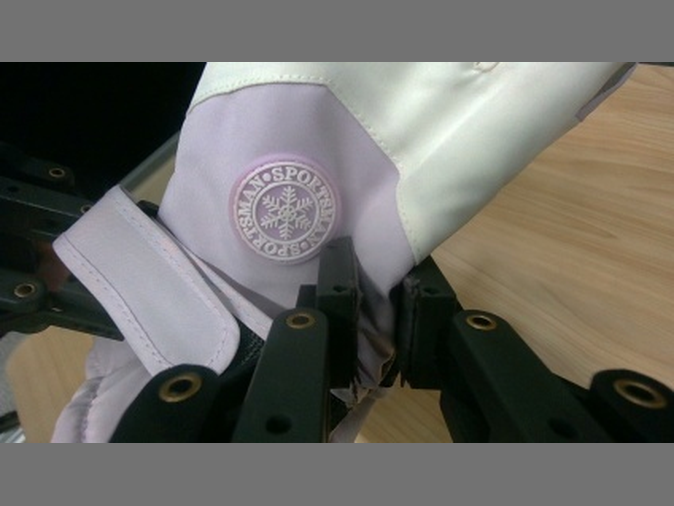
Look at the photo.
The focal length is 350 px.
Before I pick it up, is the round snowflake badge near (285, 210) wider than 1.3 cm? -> Yes.
